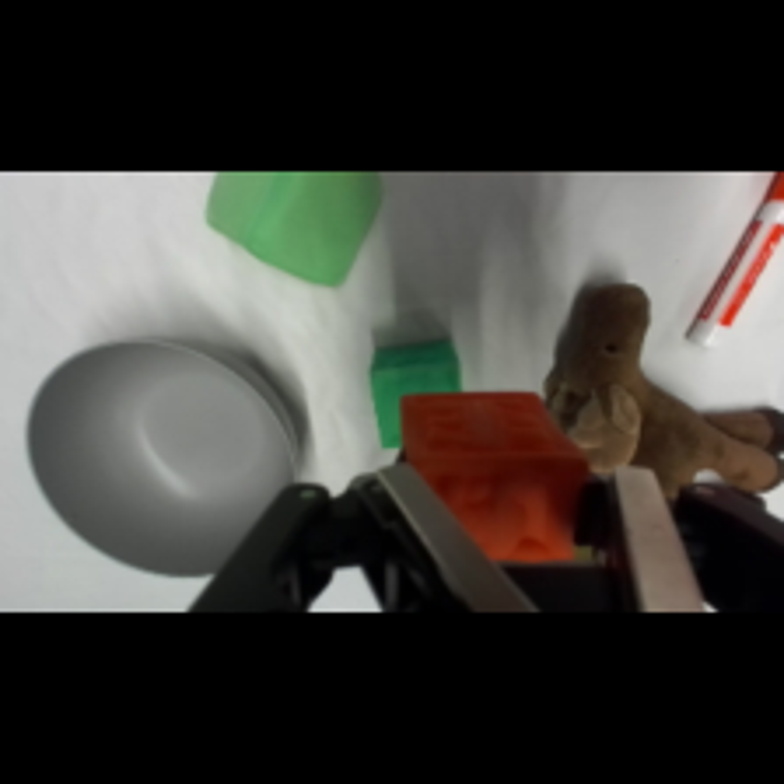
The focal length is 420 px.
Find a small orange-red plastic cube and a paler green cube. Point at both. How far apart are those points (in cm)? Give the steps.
Small orange-red plastic cube: at (502, 467), depth ≈ 12.0 cm
Paler green cube: at (313, 225), depth ≈ 25.1 cm
Offset in the image plane ≈ 14.5 cm
Depth offset = 25.1 − 12.0 = 13.1 cm
Total distance = √(offset in the image plane² + depth offset²) = √(14.5² + 13.1²) = 19.5 cm
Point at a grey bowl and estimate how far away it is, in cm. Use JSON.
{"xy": [162, 460], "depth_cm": 34.4}
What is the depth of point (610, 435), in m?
0.266
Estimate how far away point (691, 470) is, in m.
0.277
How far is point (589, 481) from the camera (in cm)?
12.2
